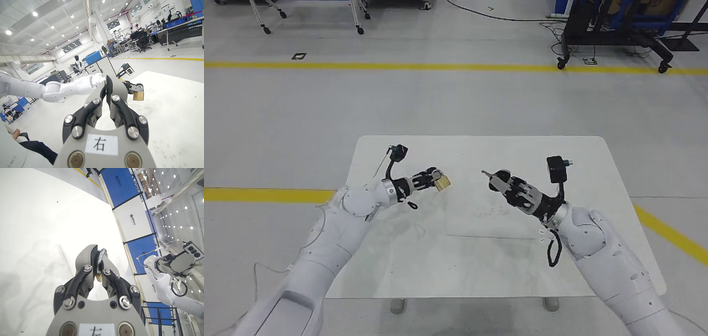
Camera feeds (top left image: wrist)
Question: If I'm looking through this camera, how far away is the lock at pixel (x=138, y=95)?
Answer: 30.4 centimetres

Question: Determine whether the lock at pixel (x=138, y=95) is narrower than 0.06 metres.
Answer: Yes

